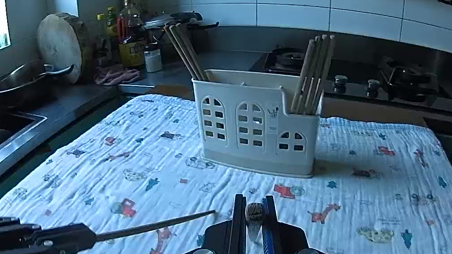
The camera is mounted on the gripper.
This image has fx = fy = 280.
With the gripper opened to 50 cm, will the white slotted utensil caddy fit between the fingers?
Yep
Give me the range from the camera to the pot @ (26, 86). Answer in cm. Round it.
Approx. 72 cm
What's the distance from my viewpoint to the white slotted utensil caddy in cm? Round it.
Approx. 41 cm
